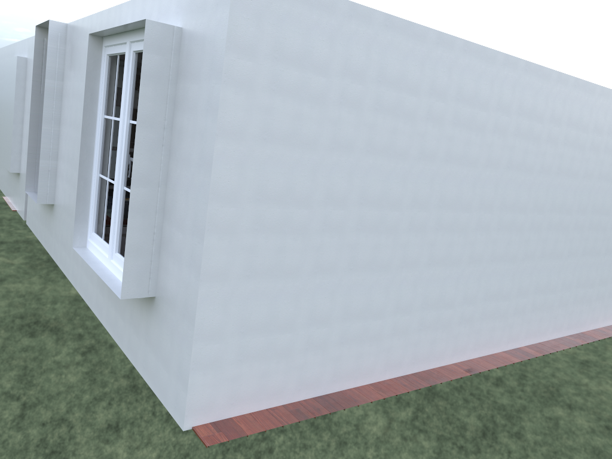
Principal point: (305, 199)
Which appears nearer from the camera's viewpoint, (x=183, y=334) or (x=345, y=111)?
(x=183, y=334)

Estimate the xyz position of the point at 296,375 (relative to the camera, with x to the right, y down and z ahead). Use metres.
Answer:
(-0.08, 1.34, 4.04)

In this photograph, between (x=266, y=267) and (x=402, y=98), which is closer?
(x=266, y=267)

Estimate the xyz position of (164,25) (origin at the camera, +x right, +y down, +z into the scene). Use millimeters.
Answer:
(-981, -1211, 3671)

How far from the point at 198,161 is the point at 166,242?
76 cm

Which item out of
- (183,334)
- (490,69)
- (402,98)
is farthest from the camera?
(490,69)

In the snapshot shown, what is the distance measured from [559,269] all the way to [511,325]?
98cm

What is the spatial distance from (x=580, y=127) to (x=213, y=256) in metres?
4.49

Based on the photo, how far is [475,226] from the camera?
198 inches

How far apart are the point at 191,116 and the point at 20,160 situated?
7.05m

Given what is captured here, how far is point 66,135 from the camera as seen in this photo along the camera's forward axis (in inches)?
257

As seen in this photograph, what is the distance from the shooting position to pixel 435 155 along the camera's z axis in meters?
4.51

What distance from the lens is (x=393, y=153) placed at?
166 inches

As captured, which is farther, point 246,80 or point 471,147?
point 471,147

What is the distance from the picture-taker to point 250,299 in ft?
12.0

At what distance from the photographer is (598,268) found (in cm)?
671

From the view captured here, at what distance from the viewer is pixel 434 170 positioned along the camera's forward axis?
178 inches

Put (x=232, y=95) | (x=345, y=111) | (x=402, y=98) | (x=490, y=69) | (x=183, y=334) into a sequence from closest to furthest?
(x=232, y=95) → (x=183, y=334) → (x=345, y=111) → (x=402, y=98) → (x=490, y=69)

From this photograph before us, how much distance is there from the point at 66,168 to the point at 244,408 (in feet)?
13.4

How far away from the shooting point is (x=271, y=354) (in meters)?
3.85

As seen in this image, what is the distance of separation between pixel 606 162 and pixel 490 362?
9.40ft

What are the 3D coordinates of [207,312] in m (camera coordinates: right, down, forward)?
(-0.65, 0.74, 3.48)

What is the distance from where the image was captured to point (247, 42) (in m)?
3.30
